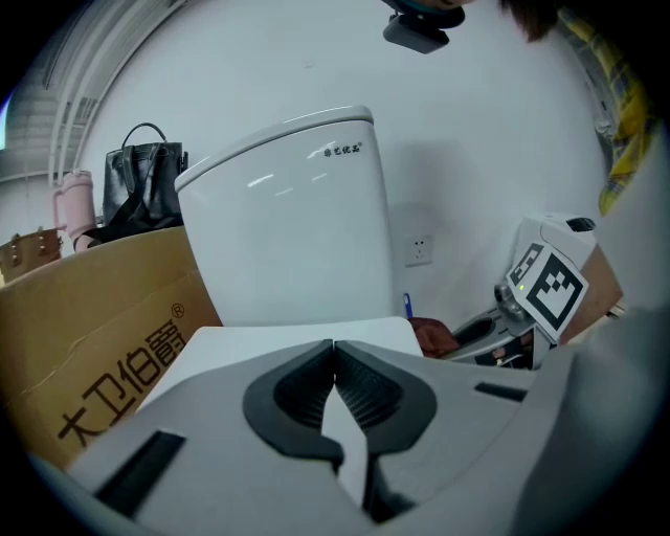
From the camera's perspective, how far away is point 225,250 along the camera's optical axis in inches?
9.01

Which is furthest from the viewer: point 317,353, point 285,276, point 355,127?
point 285,276

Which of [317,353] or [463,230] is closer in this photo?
[317,353]

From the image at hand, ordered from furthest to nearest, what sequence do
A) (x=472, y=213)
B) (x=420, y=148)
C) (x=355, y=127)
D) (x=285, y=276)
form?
(x=472, y=213)
(x=420, y=148)
(x=285, y=276)
(x=355, y=127)

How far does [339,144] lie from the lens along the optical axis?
171mm

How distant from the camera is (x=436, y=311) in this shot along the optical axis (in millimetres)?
476

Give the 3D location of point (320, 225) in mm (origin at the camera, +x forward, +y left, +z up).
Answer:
(206, 18, 54)

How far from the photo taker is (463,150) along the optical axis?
1.043ft

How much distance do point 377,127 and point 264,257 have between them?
0.422m

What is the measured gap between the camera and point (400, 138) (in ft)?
1.083

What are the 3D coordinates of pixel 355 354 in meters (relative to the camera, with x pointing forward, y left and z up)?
(0.086, -0.013, -0.052)

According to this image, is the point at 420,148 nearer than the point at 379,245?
No

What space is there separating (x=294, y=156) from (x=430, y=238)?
401 millimetres

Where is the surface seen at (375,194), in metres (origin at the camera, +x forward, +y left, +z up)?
(0.190, -0.053, 0.093)

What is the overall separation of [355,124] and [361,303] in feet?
0.826

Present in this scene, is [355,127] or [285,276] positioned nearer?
[355,127]

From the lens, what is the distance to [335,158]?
0.580 ft

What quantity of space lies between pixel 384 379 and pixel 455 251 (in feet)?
1.648

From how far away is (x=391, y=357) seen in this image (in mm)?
80

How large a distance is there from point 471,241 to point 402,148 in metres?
0.344

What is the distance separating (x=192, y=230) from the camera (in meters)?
0.223

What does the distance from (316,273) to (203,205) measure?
220 millimetres

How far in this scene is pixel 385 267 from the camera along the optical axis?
0.221 meters
